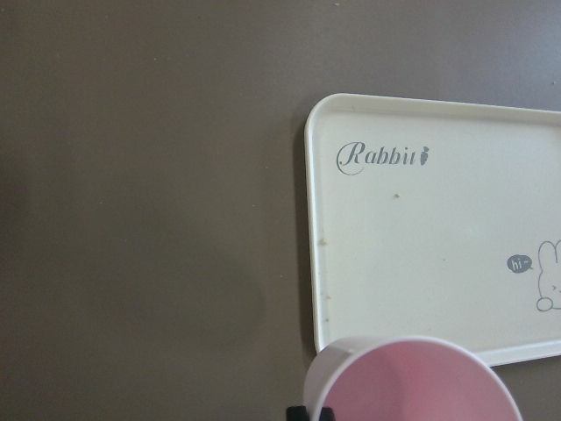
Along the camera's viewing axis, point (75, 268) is 26.2 cm out.
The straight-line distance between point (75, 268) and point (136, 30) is 17.3 cm.
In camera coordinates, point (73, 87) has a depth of 27.7 cm.
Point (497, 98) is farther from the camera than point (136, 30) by 9.2 cm.
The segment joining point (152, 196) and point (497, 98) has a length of 32.7 cm.
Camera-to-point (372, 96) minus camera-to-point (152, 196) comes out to 5.1 cm.
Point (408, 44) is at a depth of 36.5 cm.
